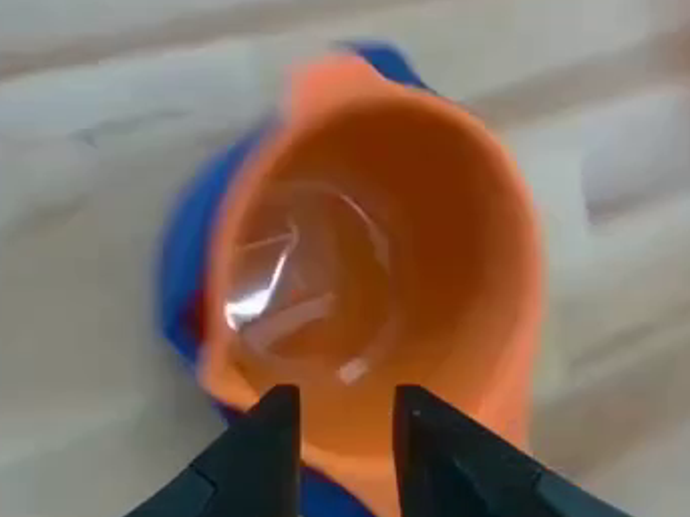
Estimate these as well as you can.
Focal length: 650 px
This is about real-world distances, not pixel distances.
<question>If I drew a straight line from point (x=63, y=143) to point (x=83, y=99), how long would it be?</question>
<answer>1.2 centimeters</answer>
<question>Tell me how far it is between point (x=401, y=342) and point (x=157, y=13).
[1] 10.7 centimeters [2] 6.3 centimeters</question>
<answer>1</answer>
<question>Please tell me the depth of point (x=63, y=143) as seen from the camera.
[1] 28.9 centimeters [2] 15.7 centimeters</question>
<answer>2</answer>
<question>What's the camera depth reading for point (x=401, y=342)?
[1] 46.0 centimeters [2] 18.0 centimeters [3] 28.8 centimeters</question>
<answer>2</answer>
<question>Say how far point (x=79, y=393) is from point (x=381, y=95).
[1] 20.0 centimeters [2] 38.5 centimeters [3] 10.4 centimeters [4] 5.4 centimeters</question>
<answer>3</answer>
<question>Which one is deeper in the image, point (x=618, y=359) or point (x=157, y=13)?
[1] point (x=618, y=359) [2] point (x=157, y=13)</question>
<answer>1</answer>
<question>For this image, determine the depth of point (x=381, y=95).
[1] 13.3 centimeters [2] 25.0 centimeters</question>
<answer>1</answer>
<question>What depth does the camera see point (x=83, y=99) at?
[1] 52.8 centimeters [2] 96.3 centimeters [3] 15.9 centimeters [4] 29.0 centimeters</question>
<answer>3</answer>
